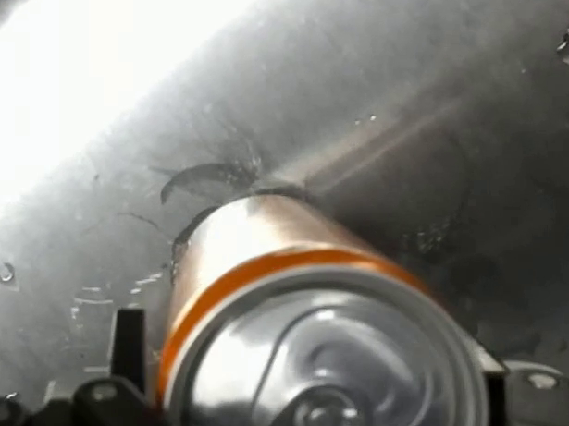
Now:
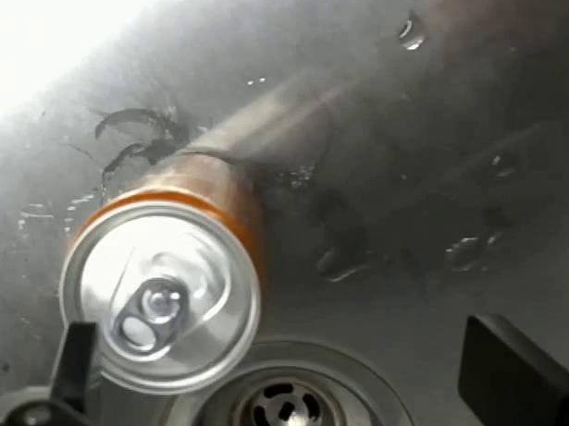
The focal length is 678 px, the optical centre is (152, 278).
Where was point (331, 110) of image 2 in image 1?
[468, 150]
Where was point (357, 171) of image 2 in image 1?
[508, 227]
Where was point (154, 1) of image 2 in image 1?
[228, 30]
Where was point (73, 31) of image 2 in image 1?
[128, 75]
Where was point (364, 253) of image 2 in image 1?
[522, 333]
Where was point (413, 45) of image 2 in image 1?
out of view
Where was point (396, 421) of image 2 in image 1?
out of view
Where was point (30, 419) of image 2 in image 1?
on the gripper
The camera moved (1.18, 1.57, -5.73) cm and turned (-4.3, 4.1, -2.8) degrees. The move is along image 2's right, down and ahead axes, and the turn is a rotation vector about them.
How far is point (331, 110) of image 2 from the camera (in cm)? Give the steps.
In image 1: (468, 150)
Lens distortion: small
With the camera's turn undone = (468, 150) rotated by (4.3, -4.1, 2.8) degrees = (422, 116)
Shift in x = 422 - 331 = 91 px
Pixels from centre = 422 - 152 = 270 px
Depth = (focal length × move right - pixels from centre × move ahead) / shift = (678 × 1.18 - 270 × (-5.73)) / 91 = (800.04 - (-1547.1)) / 91 = 2347.14 / 91 = 25.8 cm
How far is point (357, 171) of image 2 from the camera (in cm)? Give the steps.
In image 1: (508, 227)
Lens distortion: small
With the camera's turn undone = (508, 227) rotated by (4.3, -4.1, 2.8) degrees = (454, 194)
Shift in x = 454 - 357 = 97 px
Pixels from centre = 454 - 152 = 302 px
Depth = (focal length × move right - pixels from centre × move ahead) / shift = (678 × 1.18 - 302 × (-5.73)) / 97 = (800.04 - (-1730.46)) / 97 = 2530.5 / 97 = 26.1 cm
